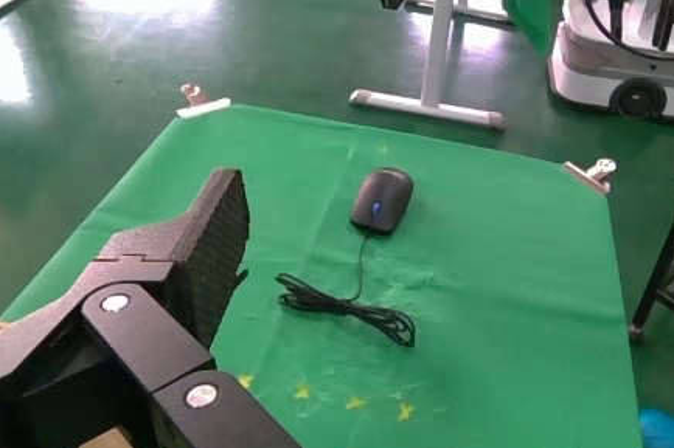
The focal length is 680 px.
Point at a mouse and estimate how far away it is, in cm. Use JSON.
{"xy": [385, 186], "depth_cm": 81.4}
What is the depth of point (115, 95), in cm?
218.2
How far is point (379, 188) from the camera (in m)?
0.81
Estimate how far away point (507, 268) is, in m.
0.75
